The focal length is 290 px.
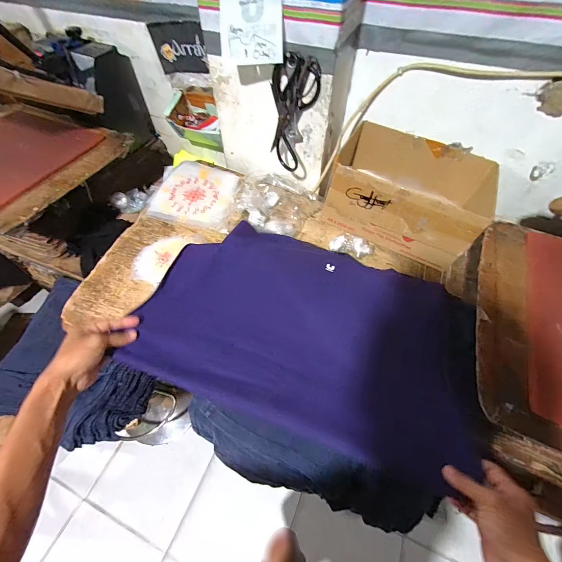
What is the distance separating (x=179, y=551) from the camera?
44.06 inches

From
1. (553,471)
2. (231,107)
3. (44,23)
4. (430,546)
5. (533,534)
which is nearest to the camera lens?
(533,534)

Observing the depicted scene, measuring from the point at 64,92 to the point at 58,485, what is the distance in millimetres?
1465

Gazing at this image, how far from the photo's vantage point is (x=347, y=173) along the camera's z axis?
2.244 feet

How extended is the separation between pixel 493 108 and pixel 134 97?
3.525ft

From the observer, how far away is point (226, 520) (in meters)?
1.181

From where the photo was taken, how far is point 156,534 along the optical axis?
114.9 centimetres

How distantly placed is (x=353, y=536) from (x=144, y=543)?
32.26 inches

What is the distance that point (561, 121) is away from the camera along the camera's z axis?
647 millimetres

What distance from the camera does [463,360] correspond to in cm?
49.7

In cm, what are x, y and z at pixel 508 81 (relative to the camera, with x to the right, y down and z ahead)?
(49.6, -43.5, 63.4)

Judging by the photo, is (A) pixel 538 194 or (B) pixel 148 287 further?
(A) pixel 538 194

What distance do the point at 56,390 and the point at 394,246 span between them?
750mm

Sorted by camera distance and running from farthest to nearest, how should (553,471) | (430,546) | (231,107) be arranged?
1. (430,546)
2. (231,107)
3. (553,471)

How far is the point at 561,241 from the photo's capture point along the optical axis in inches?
23.10

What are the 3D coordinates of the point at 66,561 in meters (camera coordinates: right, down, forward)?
(-0.822, 1.071, 1.113)

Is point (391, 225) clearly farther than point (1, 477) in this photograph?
Yes

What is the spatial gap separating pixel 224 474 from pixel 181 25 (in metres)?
1.603

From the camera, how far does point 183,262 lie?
0.588m

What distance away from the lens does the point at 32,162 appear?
1029mm

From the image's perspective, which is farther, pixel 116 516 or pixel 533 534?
pixel 116 516

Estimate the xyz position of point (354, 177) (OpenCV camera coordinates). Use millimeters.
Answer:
(171, -243, 681)

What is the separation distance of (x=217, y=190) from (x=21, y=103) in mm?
818
